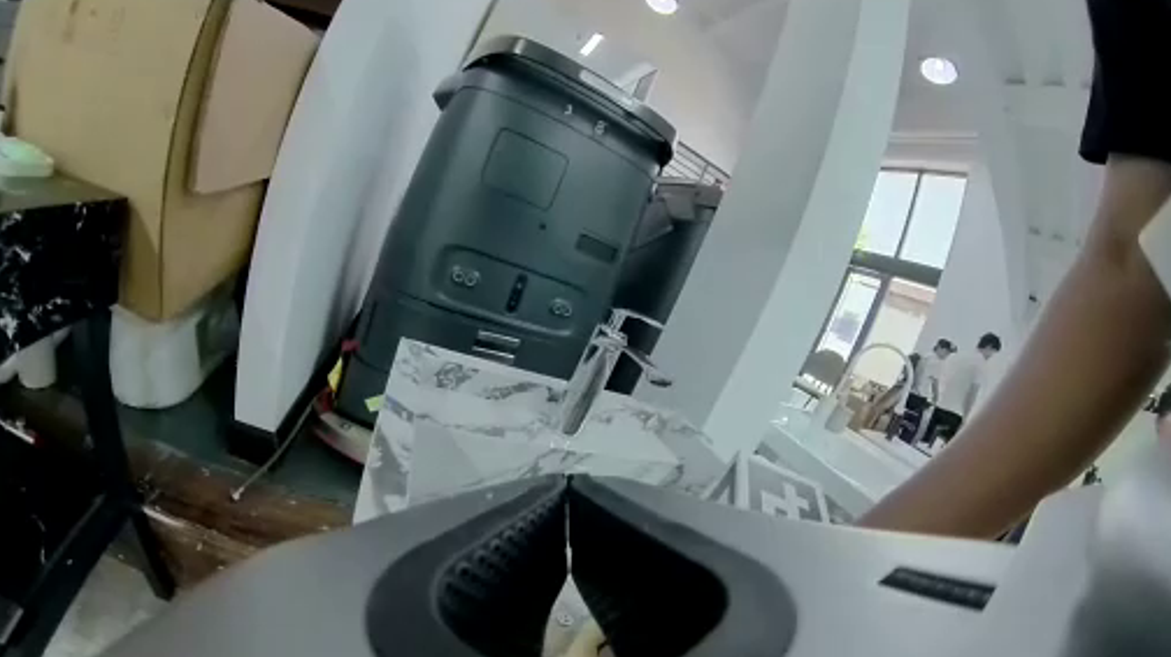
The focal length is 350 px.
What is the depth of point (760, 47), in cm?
399.2
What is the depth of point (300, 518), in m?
0.54
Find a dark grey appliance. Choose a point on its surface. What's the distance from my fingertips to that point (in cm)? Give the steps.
Where the fingertips would meet: pixel (587, 465), depth ≈ 11.0 cm
Dark grey appliance: pixel (533, 228), depth ≈ 71.6 cm
Ahead = object depth - fingertip depth = 71.6 - 11.0 = 60.6 cm
Right of the fingertips ≈ -7.0 cm
Down from the fingertips ≈ -21.0 cm
Straight-line distance = √(ahead² + right² + down²) = √(60.6² + (-7.0)² + (-21.0)²) = 64.5 cm
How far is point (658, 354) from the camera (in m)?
0.80
